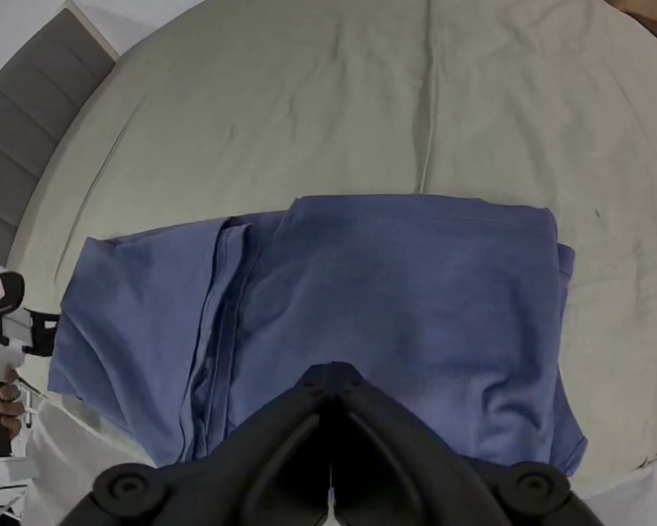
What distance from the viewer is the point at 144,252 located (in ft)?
0.761

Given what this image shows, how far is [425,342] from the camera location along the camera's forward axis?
5.27 inches

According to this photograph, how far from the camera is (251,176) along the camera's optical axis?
0.243 meters

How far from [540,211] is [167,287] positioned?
0.875ft

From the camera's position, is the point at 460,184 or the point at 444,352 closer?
the point at 444,352

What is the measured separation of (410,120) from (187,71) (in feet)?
1.373

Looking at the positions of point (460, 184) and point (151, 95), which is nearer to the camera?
point (460, 184)

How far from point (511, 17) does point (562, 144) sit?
0.234 m

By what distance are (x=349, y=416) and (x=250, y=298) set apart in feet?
0.405

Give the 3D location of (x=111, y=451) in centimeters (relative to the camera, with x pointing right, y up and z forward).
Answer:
(-20.5, -18.4, 19.2)

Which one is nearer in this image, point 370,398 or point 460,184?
point 370,398

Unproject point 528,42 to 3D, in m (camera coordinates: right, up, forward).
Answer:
(0.225, 0.242, 0.213)

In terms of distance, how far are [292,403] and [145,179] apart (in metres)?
0.337

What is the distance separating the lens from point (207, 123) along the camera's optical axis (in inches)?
11.81

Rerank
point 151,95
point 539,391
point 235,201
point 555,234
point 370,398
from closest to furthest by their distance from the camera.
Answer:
point 370,398 < point 539,391 < point 555,234 < point 235,201 < point 151,95

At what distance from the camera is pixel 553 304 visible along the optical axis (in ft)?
0.413

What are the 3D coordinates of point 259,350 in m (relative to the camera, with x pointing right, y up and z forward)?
(-0.041, -0.052, 0.167)

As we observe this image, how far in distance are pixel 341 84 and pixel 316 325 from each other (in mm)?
231

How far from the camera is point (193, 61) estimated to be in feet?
1.336

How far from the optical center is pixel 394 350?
5.38 inches

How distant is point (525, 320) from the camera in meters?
0.131

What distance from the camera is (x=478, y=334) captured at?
0.130m

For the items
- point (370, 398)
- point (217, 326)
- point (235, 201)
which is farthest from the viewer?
point (235, 201)
